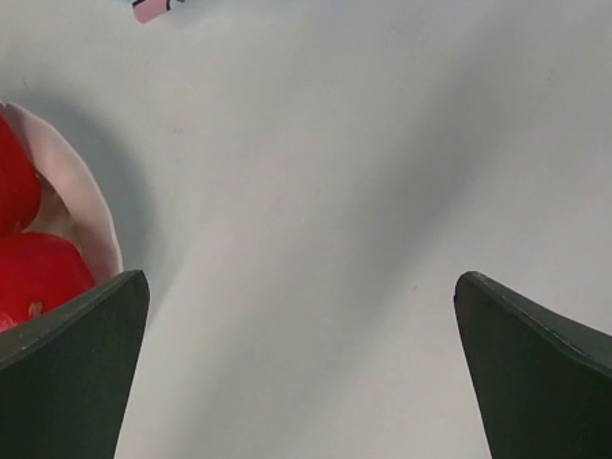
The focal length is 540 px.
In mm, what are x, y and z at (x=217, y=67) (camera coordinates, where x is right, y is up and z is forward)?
(-56, 102, 333)

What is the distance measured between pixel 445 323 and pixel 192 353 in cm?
16.4

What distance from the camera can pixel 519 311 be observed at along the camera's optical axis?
0.111 m

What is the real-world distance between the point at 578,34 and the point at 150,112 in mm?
258

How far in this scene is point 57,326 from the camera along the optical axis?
0.102 meters

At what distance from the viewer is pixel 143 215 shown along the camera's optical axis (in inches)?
13.89

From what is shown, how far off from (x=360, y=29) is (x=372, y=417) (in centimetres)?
23.5

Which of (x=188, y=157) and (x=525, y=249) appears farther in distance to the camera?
(x=188, y=157)

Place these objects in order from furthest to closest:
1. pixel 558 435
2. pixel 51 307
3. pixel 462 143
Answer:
pixel 462 143 → pixel 51 307 → pixel 558 435

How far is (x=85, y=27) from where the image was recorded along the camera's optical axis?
1.154 ft

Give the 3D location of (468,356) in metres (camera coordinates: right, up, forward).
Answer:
(0.043, -0.034, 0.142)

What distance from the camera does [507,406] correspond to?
114 millimetres

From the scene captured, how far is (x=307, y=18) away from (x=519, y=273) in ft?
0.638

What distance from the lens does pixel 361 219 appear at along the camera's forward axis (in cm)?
32.1

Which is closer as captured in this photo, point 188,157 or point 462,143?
point 462,143

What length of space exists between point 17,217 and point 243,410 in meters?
0.184

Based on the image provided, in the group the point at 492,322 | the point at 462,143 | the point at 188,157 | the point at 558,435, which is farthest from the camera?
the point at 188,157

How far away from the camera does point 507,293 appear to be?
0.409 feet

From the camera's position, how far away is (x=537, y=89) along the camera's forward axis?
0.959ft

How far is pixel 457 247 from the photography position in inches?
12.19

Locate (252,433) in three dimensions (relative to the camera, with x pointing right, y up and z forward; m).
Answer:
(-0.035, -0.134, 0.350)

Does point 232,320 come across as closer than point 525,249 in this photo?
No

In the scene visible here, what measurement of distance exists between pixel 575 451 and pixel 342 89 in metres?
0.261
